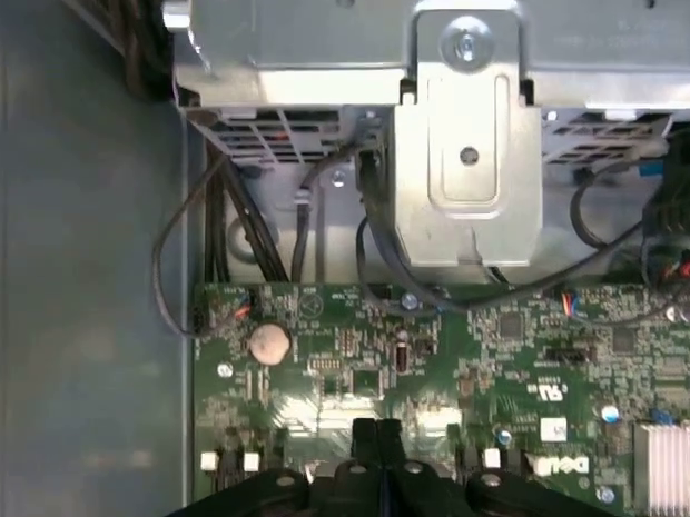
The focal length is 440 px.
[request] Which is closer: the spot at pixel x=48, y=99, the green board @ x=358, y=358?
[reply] the spot at pixel x=48, y=99
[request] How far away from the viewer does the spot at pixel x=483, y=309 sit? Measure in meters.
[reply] approximately 0.225 m
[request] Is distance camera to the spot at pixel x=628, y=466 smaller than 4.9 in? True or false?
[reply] false
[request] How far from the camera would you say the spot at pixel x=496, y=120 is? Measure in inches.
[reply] approximately 5.7 in
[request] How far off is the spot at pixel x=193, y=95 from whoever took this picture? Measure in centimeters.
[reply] approximately 14.8 cm
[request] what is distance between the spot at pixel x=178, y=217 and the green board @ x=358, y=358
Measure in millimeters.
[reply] approximately 110 mm
